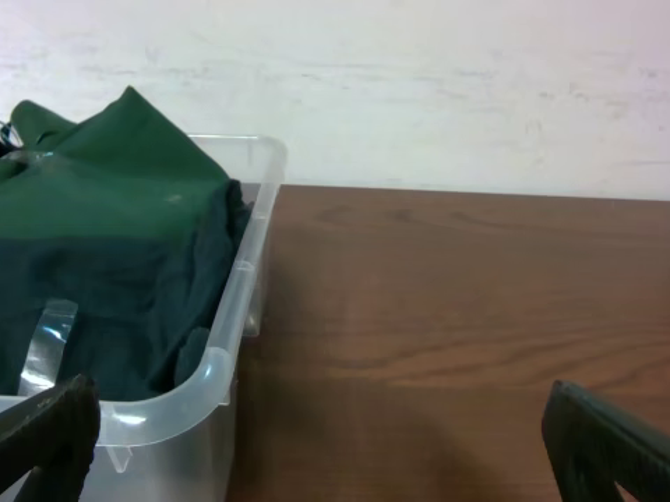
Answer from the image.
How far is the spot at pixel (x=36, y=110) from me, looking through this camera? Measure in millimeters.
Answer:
~309 mm.
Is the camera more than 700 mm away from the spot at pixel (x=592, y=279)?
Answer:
No.
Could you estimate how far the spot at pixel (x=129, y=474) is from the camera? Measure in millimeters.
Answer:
~170 mm.
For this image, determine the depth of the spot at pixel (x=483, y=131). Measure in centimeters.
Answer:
~58.6 cm.
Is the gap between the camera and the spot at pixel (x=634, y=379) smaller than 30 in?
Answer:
Yes.
